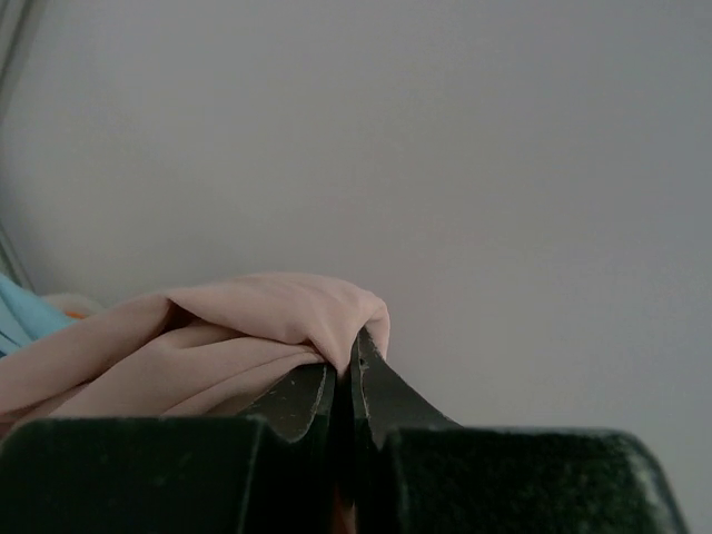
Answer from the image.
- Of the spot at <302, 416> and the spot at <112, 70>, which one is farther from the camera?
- the spot at <112, 70>
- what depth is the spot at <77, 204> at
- 52.7 centimeters
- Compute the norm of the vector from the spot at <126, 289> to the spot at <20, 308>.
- 17.9 centimeters
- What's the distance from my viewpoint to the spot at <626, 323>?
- 25.3 centimeters
